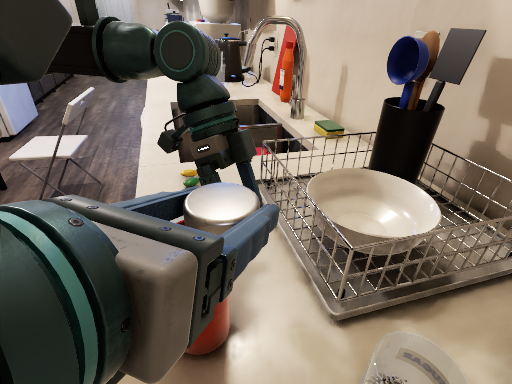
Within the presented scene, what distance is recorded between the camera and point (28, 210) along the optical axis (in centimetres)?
7.8

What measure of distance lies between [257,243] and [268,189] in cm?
44.2

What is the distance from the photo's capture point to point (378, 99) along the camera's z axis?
836 millimetres

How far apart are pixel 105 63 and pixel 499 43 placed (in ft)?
2.152

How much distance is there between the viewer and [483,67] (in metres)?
0.552

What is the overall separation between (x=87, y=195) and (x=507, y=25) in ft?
8.236

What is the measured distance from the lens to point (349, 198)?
54.2 centimetres

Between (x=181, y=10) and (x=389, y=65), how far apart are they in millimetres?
6873

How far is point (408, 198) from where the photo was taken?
49.6 cm

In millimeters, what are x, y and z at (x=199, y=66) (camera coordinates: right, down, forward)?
(-63, -141, 324)

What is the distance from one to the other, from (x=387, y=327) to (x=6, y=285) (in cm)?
40.6

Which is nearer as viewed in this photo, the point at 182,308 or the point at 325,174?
the point at 182,308

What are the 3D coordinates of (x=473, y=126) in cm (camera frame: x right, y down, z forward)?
(44.1, -13.3, 58.4)

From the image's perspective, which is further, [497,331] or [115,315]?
[497,331]

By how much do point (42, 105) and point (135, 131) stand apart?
198.8 centimetres

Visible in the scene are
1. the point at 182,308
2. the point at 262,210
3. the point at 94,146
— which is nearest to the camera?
the point at 182,308

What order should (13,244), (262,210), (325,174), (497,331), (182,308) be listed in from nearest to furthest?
(13,244) < (182,308) < (262,210) < (497,331) < (325,174)

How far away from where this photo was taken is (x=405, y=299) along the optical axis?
15.33 inches

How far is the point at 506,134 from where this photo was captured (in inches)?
20.80

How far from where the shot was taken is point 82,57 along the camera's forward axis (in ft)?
1.167

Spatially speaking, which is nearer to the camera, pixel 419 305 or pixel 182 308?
pixel 182 308

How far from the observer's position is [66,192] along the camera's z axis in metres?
2.290

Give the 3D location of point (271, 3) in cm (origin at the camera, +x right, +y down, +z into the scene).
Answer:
(8.1, -98.5, 150.6)
